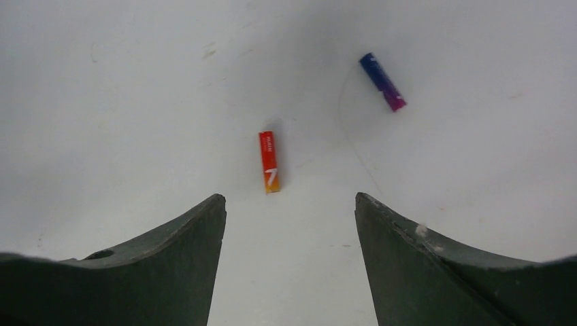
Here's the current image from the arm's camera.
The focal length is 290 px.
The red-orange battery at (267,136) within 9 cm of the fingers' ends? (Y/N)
Y
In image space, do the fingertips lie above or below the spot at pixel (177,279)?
above
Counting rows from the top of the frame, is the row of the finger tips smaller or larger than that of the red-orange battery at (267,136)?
larger
